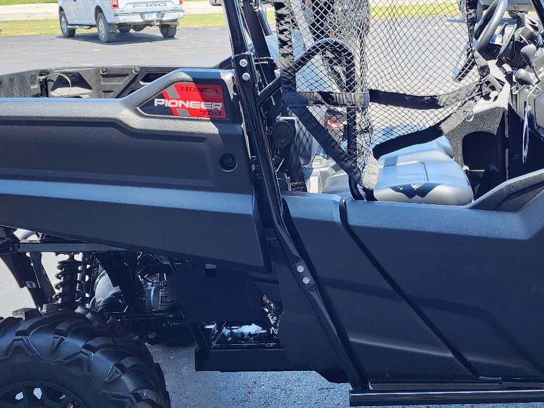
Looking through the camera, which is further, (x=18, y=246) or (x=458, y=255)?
(x=18, y=246)

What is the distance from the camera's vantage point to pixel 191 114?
8.54 feet

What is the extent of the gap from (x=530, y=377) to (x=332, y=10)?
1349 millimetres

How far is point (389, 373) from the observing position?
2.68 meters

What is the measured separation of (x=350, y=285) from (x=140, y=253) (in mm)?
804

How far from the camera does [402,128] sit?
9.60 feet

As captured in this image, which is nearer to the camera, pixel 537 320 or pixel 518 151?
pixel 537 320

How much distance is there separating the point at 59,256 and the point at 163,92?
3.14m

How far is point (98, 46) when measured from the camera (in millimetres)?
20717

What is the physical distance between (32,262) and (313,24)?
147cm

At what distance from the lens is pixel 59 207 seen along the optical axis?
2.69 meters

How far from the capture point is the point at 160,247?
2659mm

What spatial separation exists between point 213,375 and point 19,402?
135cm

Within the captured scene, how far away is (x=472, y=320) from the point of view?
2.57 meters

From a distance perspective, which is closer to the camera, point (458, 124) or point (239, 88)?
point (239, 88)

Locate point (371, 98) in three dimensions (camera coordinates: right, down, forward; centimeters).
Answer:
(35, -37, 278)

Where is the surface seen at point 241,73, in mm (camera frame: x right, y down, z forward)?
(-91, -401, 2502)

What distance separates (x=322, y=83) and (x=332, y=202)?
390 mm

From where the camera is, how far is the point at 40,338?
2.72 m

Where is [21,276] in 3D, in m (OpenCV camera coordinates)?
(-0.92, 0.26, 3.18)

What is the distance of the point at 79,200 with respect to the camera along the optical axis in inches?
105
